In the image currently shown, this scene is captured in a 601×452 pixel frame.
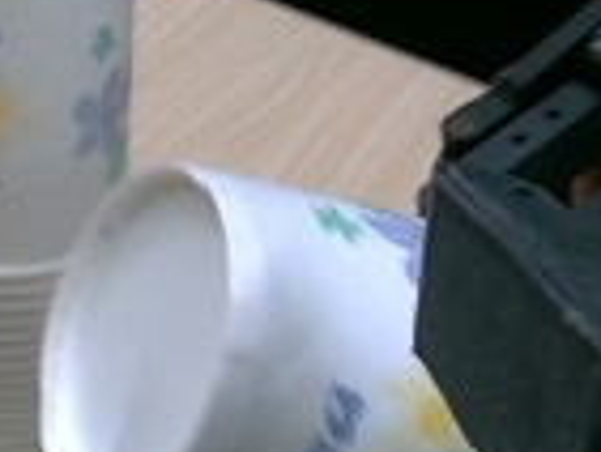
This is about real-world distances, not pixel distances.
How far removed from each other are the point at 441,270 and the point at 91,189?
0.136 metres

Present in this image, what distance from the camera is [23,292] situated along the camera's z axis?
8.82 inches

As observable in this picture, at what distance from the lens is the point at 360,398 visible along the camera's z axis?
6.51 inches

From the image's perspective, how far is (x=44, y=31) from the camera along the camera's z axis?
0.190 meters

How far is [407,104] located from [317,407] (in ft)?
1.346

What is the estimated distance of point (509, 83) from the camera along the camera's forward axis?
0.763ft

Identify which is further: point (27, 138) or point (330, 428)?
point (27, 138)

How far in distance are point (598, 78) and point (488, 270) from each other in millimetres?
148

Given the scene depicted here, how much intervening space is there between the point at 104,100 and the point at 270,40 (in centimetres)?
37.6

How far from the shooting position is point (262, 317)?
0.503ft

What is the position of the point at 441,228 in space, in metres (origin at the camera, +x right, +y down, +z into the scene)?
(0.014, 0.000, 0.104)

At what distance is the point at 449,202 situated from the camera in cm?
10.1

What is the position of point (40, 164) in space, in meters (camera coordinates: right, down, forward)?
(-0.060, -0.014, 0.207)

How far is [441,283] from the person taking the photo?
10.4 centimetres

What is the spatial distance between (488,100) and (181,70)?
31.6 cm

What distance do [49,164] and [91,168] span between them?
13mm

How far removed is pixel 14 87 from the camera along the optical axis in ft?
0.637

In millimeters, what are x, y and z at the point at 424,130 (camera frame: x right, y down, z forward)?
(65, -54, 536)

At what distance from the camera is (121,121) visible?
223mm
